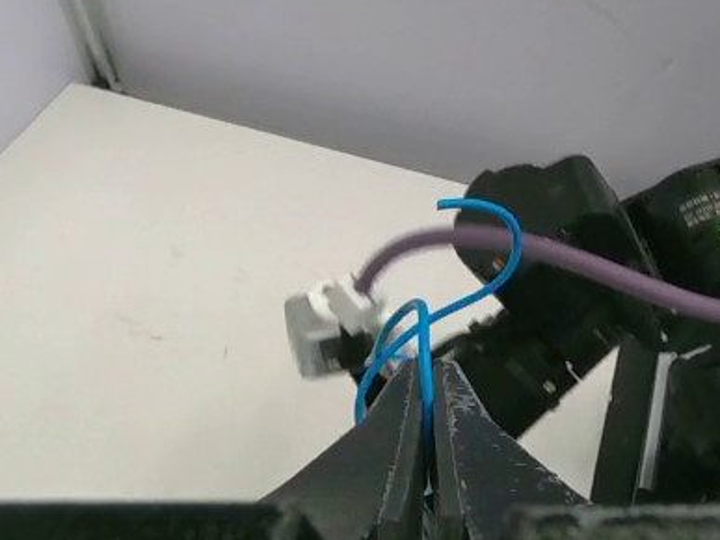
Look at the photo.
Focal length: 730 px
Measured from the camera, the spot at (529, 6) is 68 cm away.
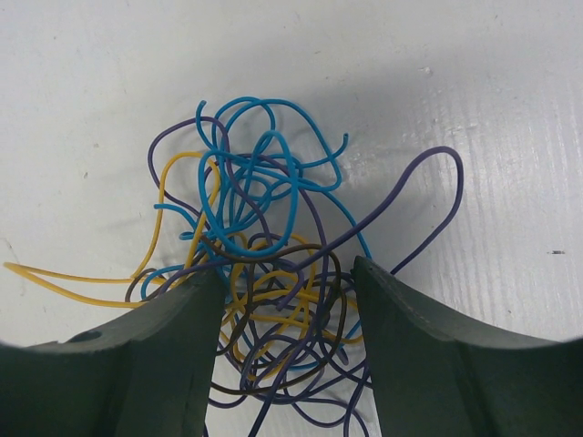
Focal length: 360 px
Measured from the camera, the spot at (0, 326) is 21 cm away.
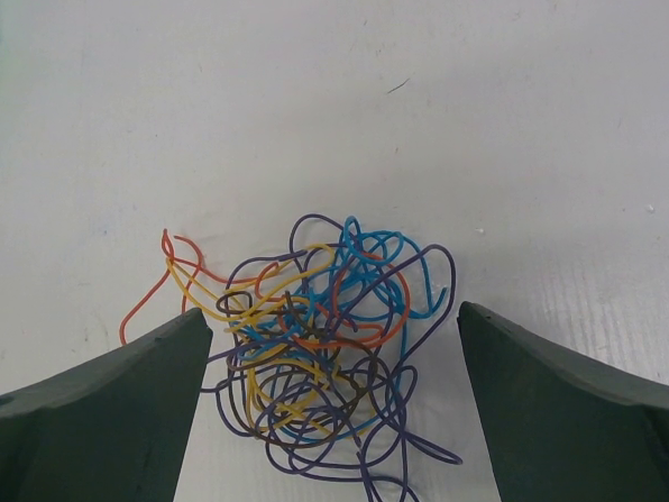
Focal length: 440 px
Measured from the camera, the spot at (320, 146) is 25 cm away.
